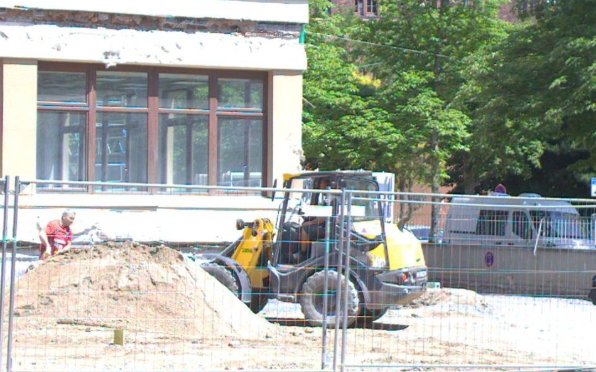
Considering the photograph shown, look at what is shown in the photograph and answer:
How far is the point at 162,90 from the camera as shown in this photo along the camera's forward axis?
1928 inches

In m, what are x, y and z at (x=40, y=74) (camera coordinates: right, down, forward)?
(-4.90, -2.11, 40.91)

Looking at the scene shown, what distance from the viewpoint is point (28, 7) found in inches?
1598

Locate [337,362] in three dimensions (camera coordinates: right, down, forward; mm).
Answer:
(470, 2092, 25698)

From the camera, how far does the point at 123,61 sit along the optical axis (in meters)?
41.8

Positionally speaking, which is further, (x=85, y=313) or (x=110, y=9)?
(x=110, y=9)

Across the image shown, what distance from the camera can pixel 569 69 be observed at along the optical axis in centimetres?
5333

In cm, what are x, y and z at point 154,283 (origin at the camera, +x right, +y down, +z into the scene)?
(-209, 142, 3137)

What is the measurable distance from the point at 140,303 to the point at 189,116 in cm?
1782

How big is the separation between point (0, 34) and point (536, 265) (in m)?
17.2

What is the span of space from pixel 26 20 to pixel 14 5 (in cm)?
37

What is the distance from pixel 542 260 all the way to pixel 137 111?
14.0 m

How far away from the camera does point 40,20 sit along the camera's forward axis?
4097cm

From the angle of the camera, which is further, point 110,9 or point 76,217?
point 110,9

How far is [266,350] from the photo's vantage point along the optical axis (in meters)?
26.7

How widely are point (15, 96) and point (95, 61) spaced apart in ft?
5.95

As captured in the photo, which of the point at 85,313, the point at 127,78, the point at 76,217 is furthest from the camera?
the point at 127,78

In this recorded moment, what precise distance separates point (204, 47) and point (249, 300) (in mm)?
11804

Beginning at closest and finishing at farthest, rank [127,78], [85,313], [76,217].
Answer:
[85,313], [76,217], [127,78]

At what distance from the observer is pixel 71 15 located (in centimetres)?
4136

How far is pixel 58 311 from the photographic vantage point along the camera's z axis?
103 ft

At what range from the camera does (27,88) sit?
40764 millimetres
